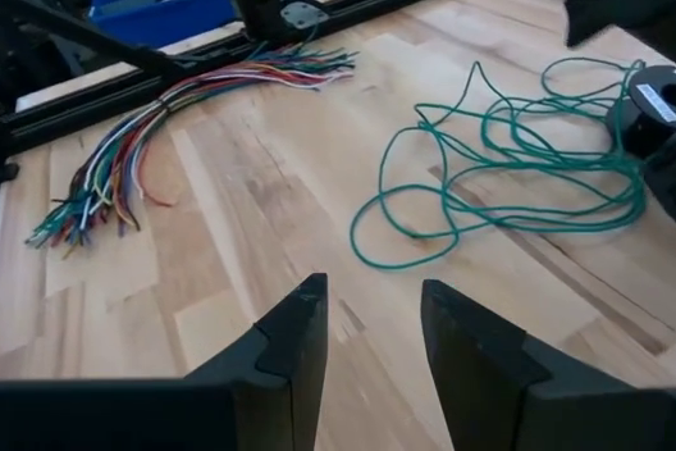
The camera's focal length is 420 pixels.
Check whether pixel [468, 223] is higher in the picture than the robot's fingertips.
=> yes
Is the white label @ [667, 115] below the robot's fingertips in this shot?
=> no
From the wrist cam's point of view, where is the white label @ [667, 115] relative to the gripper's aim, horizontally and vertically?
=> right: 21.4 centimeters and up: 2.5 centimeters
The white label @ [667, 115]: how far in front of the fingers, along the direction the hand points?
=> 19.3 centimeters
